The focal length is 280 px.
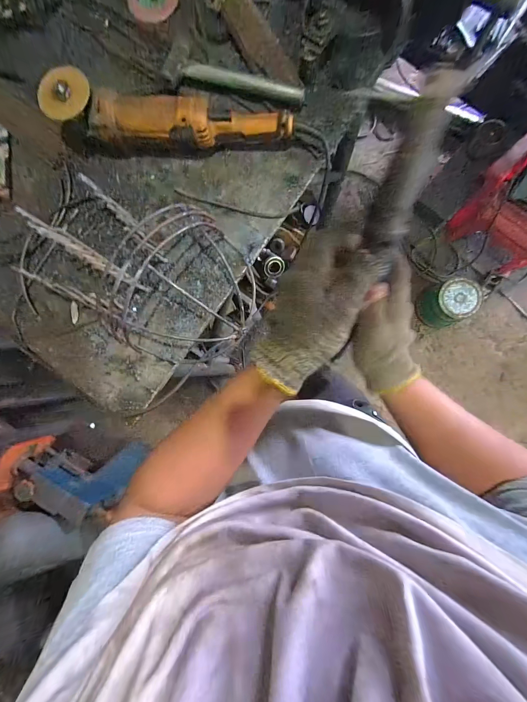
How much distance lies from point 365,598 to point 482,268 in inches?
58.33

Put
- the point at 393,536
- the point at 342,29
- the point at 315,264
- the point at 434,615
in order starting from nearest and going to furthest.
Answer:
the point at 434,615 < the point at 393,536 < the point at 315,264 < the point at 342,29

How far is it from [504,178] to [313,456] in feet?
4.415

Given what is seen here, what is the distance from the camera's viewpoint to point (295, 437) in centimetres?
32.9

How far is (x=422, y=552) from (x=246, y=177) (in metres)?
0.537

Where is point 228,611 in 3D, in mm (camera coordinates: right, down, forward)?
(-21, 154, 165)

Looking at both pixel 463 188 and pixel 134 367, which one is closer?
pixel 134 367

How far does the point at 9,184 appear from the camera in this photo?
0.502 meters

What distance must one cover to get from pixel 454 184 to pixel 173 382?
4.595 feet

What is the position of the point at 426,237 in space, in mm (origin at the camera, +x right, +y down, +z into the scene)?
(740, -516, 1261)

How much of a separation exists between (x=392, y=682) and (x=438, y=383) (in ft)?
4.508

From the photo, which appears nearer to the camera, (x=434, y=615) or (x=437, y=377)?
(x=434, y=615)

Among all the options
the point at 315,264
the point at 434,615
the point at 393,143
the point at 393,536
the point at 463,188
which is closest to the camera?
the point at 434,615

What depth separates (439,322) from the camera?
120.2 centimetres

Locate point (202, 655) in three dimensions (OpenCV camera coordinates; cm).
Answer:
(-3.2, 16.0, 14.6)

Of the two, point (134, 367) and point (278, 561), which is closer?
point (278, 561)

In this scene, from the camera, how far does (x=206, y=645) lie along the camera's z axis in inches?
5.89

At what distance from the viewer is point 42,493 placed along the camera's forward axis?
37.09 inches

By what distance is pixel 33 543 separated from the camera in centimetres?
91.2

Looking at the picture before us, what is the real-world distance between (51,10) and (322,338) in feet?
2.708

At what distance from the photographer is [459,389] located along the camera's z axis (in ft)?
4.097

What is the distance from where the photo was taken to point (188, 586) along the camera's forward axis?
0.179m

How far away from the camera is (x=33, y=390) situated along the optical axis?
1216 millimetres
